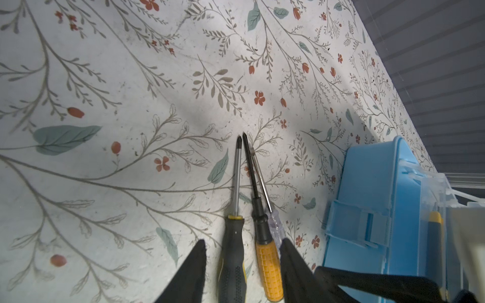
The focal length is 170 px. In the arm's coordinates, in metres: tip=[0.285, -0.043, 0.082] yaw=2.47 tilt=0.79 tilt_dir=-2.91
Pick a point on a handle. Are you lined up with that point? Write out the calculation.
Handle: pixel (231, 283)
Spot straight below the gripper: (199, 221)
Gap right in the picture ≈ 0.021 m
Gap up in the picture ≈ -0.044 m
Picture right, in the arm's axes = (cos(yaw), sin(yaw)) = (cos(2.47), sin(2.47)) = (-0.783, 0.622)
Picture up, in the arm's axes = (-sin(yaw), cos(yaw)) = (-0.622, -0.783)
Move = gap right * picture right + gap up * picture up = 0.021 * (-0.783, 0.622) + (-0.044) * (-0.622, -0.783) = (0.011, 0.048) m
New position = tip + move = (0.285, -0.043) + (0.011, 0.048) = (0.296, 0.005) m
Length of the move = sqrt(0.011^2 + 0.048^2) = 0.049 m
Lined up (within 0.02 m)? 0.049 >= 0.02, so no
